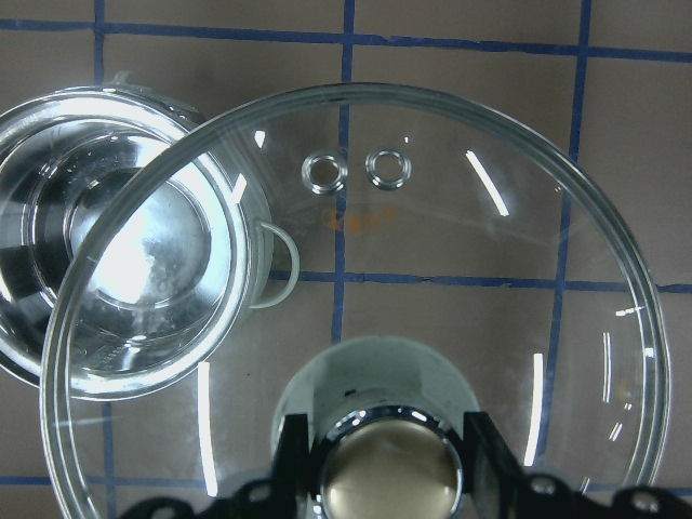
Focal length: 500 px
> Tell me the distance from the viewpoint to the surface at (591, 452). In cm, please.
56.2 centimeters.
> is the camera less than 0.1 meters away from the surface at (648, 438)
No.
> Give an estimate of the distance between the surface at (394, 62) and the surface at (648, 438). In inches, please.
15.9 inches.
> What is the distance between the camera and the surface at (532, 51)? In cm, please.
50.0 centimeters.
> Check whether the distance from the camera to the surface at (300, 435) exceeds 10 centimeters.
Yes.
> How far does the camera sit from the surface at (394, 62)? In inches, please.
19.6 inches.
